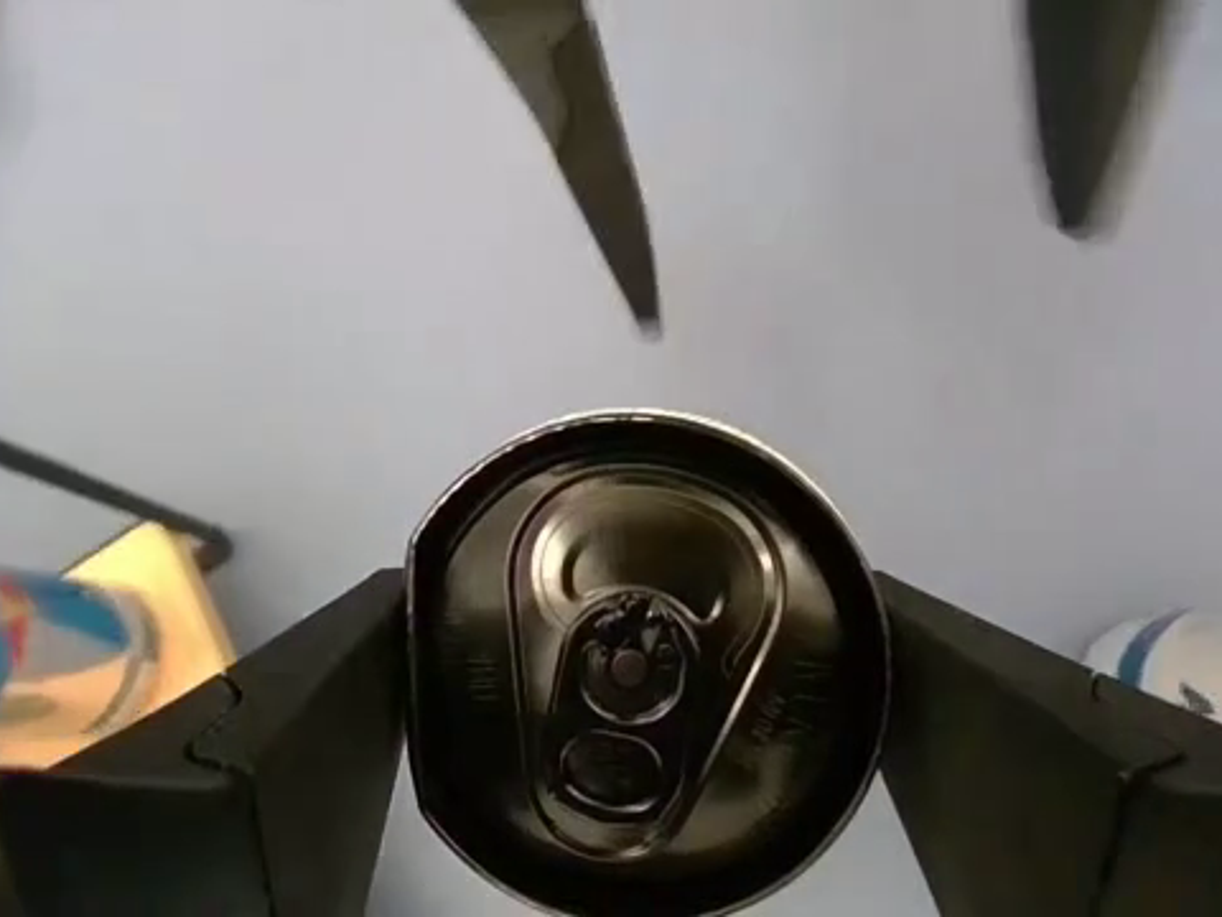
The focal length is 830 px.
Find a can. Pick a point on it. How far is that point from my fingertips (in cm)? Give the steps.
Where the fingertips would meet: pixel (631, 611), depth ≈ 11.0 cm
Can: pixel (645, 620), depth ≈ 9.2 cm
Ahead = object depth - fingertip depth = 9.2 - 11.0 = -1.8 cm
Right of the fingertips ≈ 0.0 cm
Down from the fingertips ≈ -0.2 cm
Distance = sqrt(ahead^2 + right^2 + down^2) = sqrt((-1.8)^2 + 0.0^2 + (-0.2)^2) = 1.8 cm
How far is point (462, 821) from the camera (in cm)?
9.4
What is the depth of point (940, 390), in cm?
33.8
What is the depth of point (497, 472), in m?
0.10
